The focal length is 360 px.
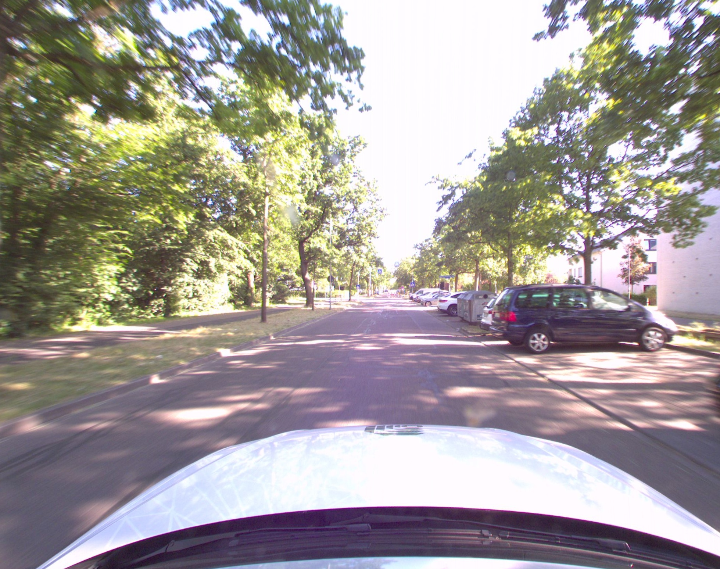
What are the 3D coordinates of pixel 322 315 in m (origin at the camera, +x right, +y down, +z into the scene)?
(-2.44, 2.10, 24.53)

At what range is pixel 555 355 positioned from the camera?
8109mm

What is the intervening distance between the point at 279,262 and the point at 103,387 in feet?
133

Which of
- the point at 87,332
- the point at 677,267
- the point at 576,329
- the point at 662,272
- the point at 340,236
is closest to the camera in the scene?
the point at 576,329

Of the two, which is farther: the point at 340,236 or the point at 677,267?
the point at 340,236

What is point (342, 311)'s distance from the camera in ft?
98.3

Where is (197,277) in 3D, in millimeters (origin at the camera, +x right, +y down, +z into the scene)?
(-10611, -433, 24702)

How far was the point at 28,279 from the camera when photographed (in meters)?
12.2

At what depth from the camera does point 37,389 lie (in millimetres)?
5952

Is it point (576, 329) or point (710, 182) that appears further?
point (710, 182)

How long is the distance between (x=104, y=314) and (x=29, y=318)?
582 cm

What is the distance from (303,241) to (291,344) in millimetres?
24798

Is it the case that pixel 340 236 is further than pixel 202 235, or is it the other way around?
pixel 340 236

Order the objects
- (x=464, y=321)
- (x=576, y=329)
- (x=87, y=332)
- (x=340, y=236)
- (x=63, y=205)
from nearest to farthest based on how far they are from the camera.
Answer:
(x=576, y=329) → (x=63, y=205) → (x=87, y=332) → (x=464, y=321) → (x=340, y=236)

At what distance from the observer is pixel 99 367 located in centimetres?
772

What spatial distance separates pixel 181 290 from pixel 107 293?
3470 mm

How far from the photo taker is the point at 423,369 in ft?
22.8

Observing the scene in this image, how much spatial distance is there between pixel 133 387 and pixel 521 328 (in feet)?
27.5

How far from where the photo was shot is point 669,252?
2516 centimetres

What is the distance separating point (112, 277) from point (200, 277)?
312 inches

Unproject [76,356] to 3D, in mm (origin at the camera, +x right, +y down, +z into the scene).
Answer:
(-6479, 1653, 8796)

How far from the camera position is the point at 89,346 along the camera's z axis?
407 inches

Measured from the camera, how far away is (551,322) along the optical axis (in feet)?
28.0
